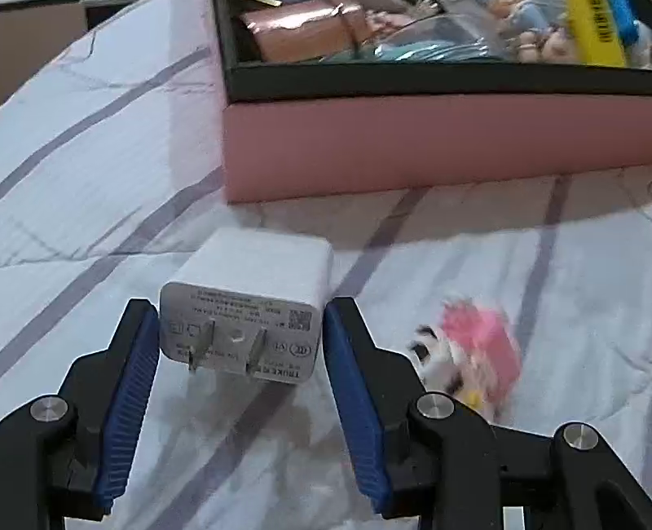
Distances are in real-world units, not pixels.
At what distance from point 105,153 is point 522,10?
229 mm

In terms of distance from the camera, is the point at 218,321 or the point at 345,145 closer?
the point at 218,321

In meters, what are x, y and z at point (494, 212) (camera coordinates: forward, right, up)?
(0.198, 0.070, 0.019)

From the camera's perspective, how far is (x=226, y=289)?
10.4 centimetres

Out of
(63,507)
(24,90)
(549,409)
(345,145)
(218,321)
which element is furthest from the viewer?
(24,90)

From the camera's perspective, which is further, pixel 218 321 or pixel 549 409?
pixel 549 409

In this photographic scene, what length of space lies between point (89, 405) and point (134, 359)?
0.017 meters

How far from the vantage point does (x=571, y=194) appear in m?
0.212

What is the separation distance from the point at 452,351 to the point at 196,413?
7.4 centimetres

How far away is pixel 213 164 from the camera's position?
191 millimetres

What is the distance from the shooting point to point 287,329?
0.350 ft

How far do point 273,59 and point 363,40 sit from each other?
0.040 meters

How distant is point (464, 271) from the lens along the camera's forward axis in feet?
0.587

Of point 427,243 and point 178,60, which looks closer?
point 427,243

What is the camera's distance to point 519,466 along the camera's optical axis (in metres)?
0.075

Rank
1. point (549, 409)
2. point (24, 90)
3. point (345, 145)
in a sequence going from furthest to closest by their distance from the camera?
point (24, 90) → point (345, 145) → point (549, 409)

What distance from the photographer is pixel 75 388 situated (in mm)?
79

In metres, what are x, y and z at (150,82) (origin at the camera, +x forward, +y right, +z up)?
(0.215, -0.082, 0.085)

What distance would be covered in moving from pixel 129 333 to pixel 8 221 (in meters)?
0.103

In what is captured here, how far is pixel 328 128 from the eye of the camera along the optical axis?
0.539 ft

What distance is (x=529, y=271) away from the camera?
0.183 meters

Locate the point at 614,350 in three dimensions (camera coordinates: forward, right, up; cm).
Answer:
(16.7, 11.1, -3.6)

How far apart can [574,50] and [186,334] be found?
0.767 feet
